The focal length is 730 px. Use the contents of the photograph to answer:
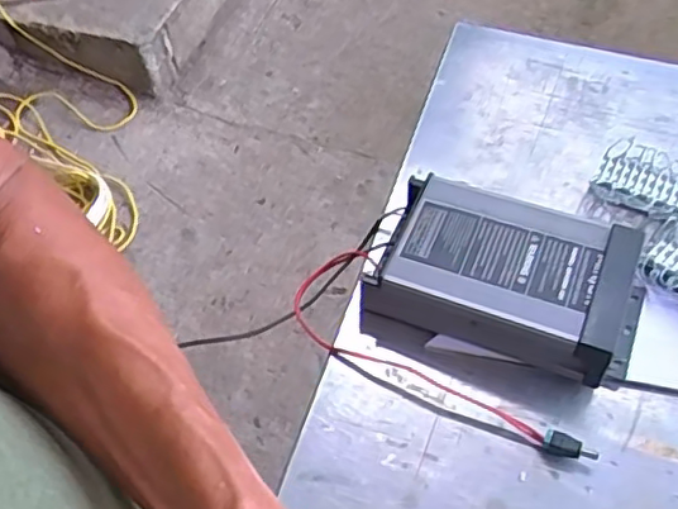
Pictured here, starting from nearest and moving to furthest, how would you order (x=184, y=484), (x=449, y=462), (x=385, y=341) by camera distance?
(x=184, y=484), (x=449, y=462), (x=385, y=341)

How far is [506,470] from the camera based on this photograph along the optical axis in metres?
0.478

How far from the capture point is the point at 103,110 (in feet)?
5.822

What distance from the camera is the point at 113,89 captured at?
175.6 cm

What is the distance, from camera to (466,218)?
54.4 cm

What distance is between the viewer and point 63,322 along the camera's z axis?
29.9 centimetres

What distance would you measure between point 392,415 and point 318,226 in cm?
108.8

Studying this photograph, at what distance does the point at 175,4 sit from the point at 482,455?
58.15 inches

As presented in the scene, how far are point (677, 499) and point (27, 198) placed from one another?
42.5 centimetres

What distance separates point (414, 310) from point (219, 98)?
1385 millimetres

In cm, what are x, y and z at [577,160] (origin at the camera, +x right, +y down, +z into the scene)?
(20.7, -8.2, 64.1)

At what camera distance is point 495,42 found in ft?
2.425

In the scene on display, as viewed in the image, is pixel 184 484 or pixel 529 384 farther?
pixel 529 384

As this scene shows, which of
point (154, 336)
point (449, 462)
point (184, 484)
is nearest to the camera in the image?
point (184, 484)

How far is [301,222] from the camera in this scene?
1.573 m

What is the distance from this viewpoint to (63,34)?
170.4cm

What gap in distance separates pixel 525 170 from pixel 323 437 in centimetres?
29.3

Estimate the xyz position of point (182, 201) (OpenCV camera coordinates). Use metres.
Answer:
(-0.340, -0.114, 1.589)

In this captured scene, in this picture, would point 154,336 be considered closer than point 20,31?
Yes

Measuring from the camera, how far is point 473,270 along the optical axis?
519 millimetres

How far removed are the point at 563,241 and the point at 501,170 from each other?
130 mm

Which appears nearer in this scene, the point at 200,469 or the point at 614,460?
the point at 200,469

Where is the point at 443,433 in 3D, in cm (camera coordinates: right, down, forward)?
(7.1, 12.1, 49.3)
